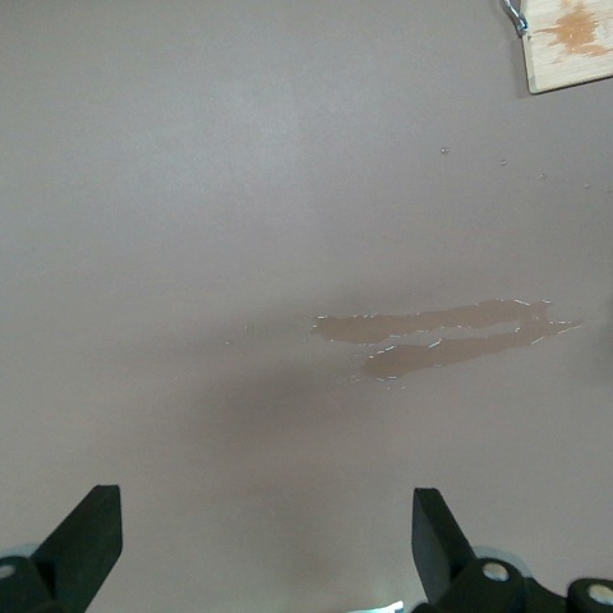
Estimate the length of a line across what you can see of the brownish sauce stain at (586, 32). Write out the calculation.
Real size ≈ 4.1 cm
Endpoints: (566, 49), (598, 24)
Size in pixels = sqrt((598 - 566)^2 + (49 - 24)^2) = 41 px
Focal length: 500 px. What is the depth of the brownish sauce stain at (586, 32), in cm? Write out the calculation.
Depth = focal length * real size / size in pixels = 500 * 4.1 / 41 = 50.0 cm
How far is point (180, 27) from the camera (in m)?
0.508
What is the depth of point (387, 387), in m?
0.597
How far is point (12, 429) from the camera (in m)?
0.591
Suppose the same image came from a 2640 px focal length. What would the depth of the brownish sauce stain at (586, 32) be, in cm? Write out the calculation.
Depth = focal length * real size / size in pixels = 2640 * 4.1 / 41 = 264.0 cm
